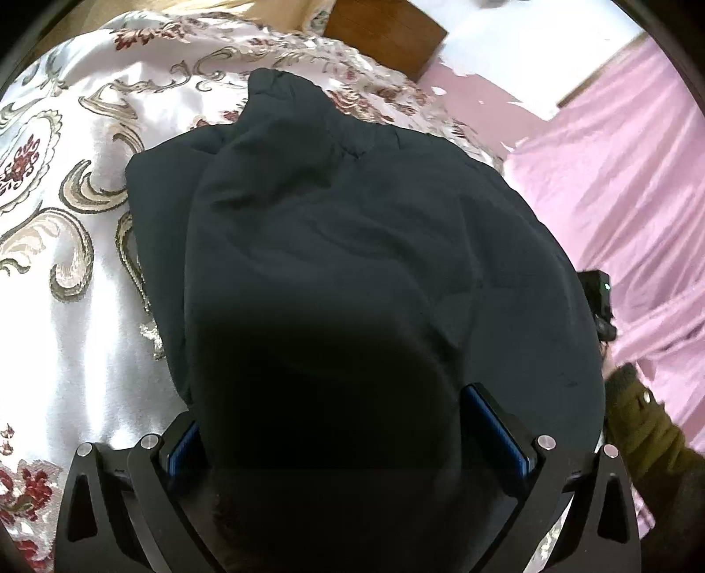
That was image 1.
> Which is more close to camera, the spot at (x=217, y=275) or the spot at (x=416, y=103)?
the spot at (x=217, y=275)
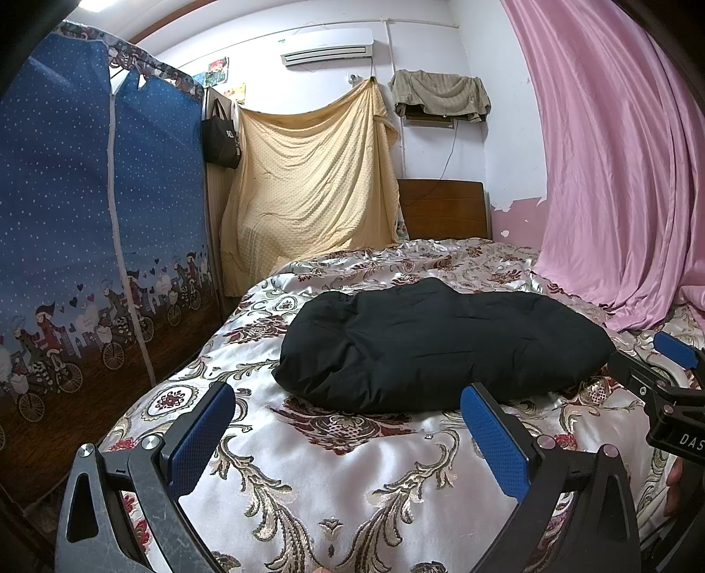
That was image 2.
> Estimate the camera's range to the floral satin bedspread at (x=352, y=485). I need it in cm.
15.2 centimeters
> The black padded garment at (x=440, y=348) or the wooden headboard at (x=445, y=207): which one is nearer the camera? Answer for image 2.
the black padded garment
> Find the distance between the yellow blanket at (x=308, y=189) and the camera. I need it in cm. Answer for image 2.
158.9 centimeters
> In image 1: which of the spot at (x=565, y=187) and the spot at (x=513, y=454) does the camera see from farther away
the spot at (x=565, y=187)
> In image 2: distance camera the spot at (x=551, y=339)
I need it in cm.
31.4 centimeters
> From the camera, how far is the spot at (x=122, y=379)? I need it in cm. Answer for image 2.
63.4 centimeters
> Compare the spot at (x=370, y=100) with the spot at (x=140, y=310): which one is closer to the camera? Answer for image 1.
the spot at (x=140, y=310)
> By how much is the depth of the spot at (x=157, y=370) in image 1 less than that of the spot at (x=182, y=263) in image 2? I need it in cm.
94.0 centimeters
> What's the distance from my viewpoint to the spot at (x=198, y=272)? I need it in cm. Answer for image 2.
114.5 centimeters
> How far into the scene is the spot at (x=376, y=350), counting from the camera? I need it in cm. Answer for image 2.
33.7 centimeters
